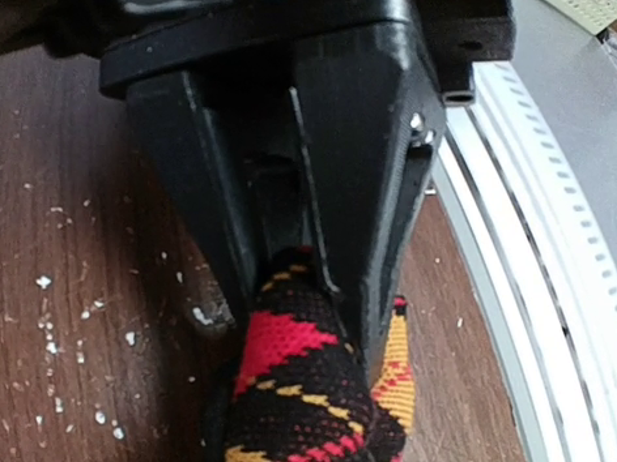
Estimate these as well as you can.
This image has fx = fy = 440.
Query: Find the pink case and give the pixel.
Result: I don't see a pink case.
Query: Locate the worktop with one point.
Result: <8, 311>
